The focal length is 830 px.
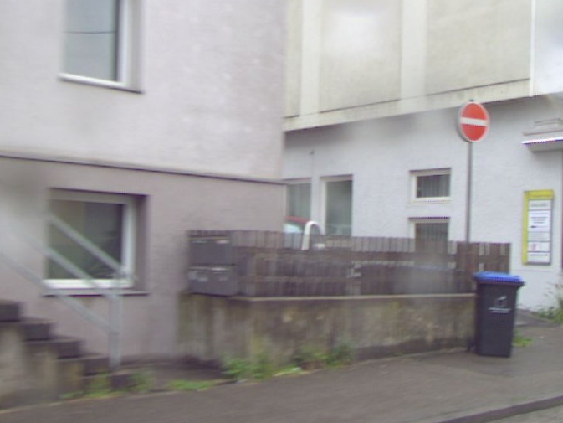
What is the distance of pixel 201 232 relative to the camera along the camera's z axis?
982cm

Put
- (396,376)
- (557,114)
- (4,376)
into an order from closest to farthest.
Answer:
(4,376)
(396,376)
(557,114)

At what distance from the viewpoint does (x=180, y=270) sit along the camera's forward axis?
9.90m

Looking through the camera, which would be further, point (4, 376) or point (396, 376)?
point (396, 376)

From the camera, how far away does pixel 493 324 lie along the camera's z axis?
1091cm

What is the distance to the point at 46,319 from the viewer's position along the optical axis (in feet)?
28.5

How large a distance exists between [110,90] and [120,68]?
22.3 inches

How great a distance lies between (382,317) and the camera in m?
10.4

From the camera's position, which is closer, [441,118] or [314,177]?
[441,118]

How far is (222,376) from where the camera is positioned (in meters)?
8.79

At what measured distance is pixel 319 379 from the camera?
343 inches

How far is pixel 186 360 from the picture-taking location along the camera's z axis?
31.8 ft

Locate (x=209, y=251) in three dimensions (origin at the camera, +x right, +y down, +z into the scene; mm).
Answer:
(-836, 445, 9438)

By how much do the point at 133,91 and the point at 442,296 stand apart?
4841 millimetres

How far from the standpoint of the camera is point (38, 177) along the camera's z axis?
28.4 feet

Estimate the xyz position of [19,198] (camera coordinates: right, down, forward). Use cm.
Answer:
(-274, -13, 850)

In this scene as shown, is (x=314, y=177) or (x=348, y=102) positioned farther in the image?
(x=314, y=177)

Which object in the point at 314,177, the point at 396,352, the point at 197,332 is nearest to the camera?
the point at 197,332

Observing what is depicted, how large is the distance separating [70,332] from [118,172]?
181cm

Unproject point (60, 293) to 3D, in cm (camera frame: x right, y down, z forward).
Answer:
(-201, 72, 741)

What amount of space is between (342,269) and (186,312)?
6.36ft

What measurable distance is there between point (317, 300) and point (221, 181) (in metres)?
1.96

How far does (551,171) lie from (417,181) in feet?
23.0
